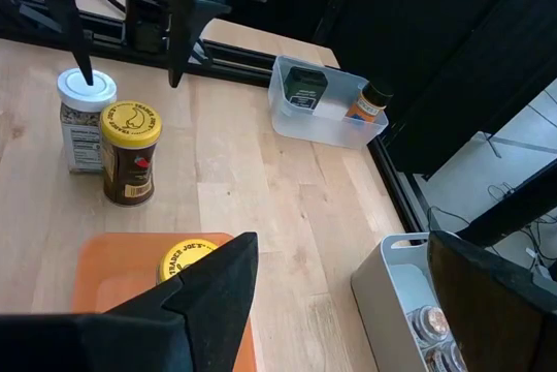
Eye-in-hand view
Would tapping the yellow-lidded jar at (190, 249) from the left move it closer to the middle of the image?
Yes

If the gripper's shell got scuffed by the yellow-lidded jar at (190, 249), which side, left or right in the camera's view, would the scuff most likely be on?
Left

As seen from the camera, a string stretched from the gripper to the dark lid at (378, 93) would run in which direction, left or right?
Right

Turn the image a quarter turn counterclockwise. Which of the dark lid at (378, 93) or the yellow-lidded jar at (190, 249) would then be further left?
The dark lid

